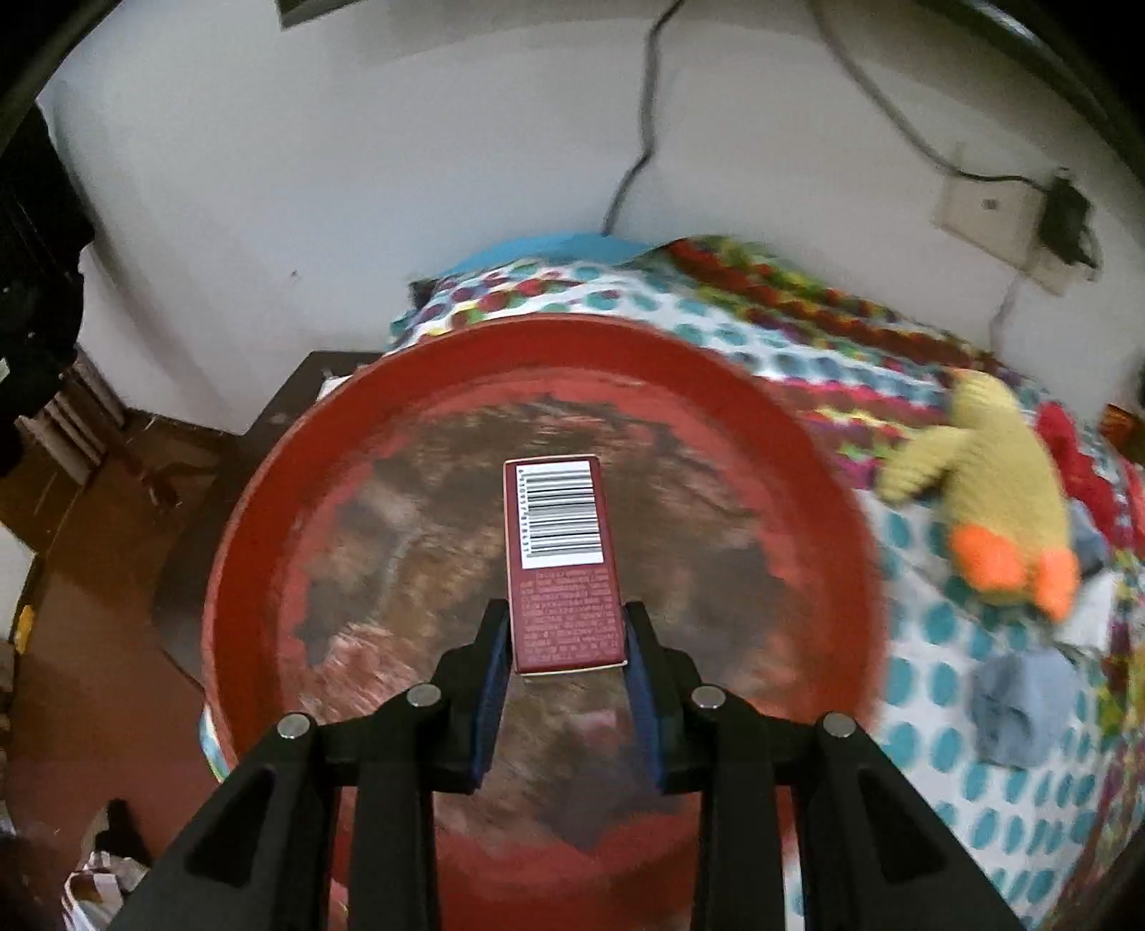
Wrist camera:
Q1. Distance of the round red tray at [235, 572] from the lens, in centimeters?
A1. approx. 18.5 centimeters

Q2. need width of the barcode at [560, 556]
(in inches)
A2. approx. 0.8 inches

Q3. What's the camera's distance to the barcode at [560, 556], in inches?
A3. approx. 4.5 inches

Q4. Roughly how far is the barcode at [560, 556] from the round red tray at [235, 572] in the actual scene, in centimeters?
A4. approx. 19.1 centimeters

